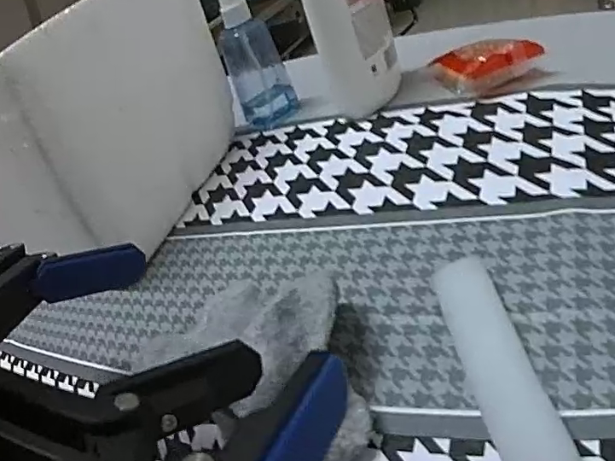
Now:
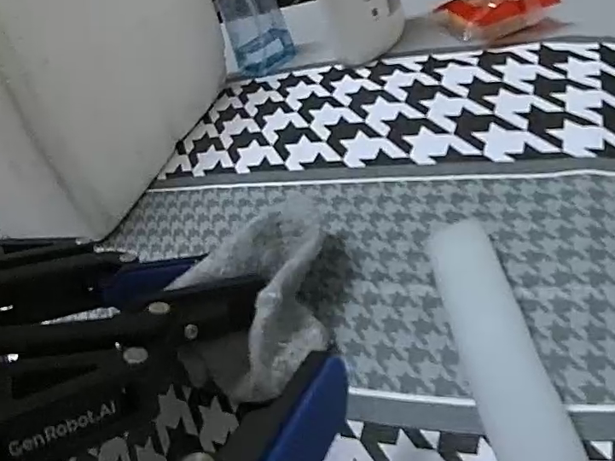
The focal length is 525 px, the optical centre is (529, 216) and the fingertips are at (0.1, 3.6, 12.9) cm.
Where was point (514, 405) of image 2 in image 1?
[514, 412]
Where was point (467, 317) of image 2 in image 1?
[470, 340]
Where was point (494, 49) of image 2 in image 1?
[485, 100]
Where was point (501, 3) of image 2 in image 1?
[489, 57]
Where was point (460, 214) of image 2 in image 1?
[460, 253]
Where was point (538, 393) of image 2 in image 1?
[534, 402]
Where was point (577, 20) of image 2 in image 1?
[561, 69]
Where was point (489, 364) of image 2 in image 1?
[490, 379]
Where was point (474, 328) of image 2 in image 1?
[477, 349]
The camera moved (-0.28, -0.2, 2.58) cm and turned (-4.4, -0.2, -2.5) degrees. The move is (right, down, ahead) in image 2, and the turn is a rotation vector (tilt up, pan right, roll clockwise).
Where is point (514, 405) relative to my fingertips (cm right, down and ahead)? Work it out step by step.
Same point in image 1: (514, 412)
Lens distortion: small
Corrected for the turn = (514, 412) rotated by (4.4, 0.2, 2.5) degrees = (509, 366)
Parallax in y = 366 − 405 = -39 px
Pixels from centre = 366 − 216 = 150 px
Depth = (focal length × move down − pixels from centre × move ahead) / parallax = (525 × (-0.2) − 150 × 2.58) / (-39) = (-105 − 387) / (-39) = -492 / (-39) = 12.6 cm
Right of the camera ≈ -0.4 cm
Down from the camera ≈ 4.7 cm
Offset = (right, down, depth) − fingertips = (-0.4, 4.7, 12.6) − (0.1, 3.6, 12.9) = (-0.5, 1.1, -0.3) cm
Between the fingers? yes
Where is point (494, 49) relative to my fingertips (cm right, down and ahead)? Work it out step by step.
Same point in image 1: (485, 100)
Lens distortion: small
Corrected for the turn = (485, 100) rotated by (4.4, 0.2, 2.5) degrees = (492, 55)
Parallax in y = 55 − 49 = 6 px, too small to triangulate
Estimated depth ≈ 30.8 cm
Right of the camera ≈ -2.2 cm
Down from the camera ≈ -10.2 cm
Offset = (right, down, depth) − fingertips = (-2.2, -10.2, 30.8) − (0.1, 3.6, 12.9) = (-2.3, -13.8, 17.9) cm
Between the fingers? no
